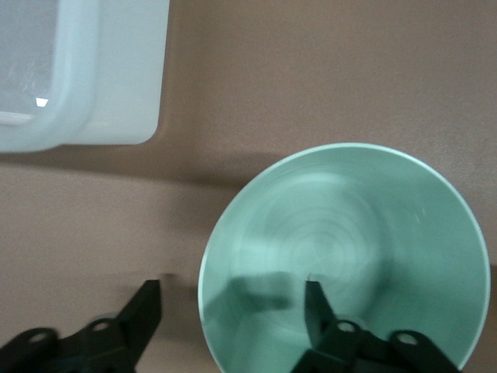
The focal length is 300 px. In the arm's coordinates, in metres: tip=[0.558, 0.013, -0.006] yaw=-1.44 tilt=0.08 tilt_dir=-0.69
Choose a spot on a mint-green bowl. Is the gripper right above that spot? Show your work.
Mint-green bowl: at (349, 257)
Where the gripper would land: (232, 303)
Error right in the image ≈ 0.067 m
Error up in the image ≈ 0.023 m
Image right, in the arm's axes = (cos(yaw), sin(yaw)) = (cos(-1.44), sin(-1.44)) = (0.130, -0.991)
Image up, in the arm's axes = (-sin(yaw), cos(yaw)) = (0.991, 0.130)
Move = error right * image right + error up * image up = 0.067 * (0.130, -0.991) + 0.023 * (0.991, 0.130) = (0.032, -0.063) m
New position = tip + move = (0.558, 0.013) + (0.032, -0.063) = (0.590, -0.050) m
Distance to move = sqrt(0.032^2 + (-0.063)^2) = 0.071 m
Lined up (within 0.02 m)? 0.071 >= 0.02, so no
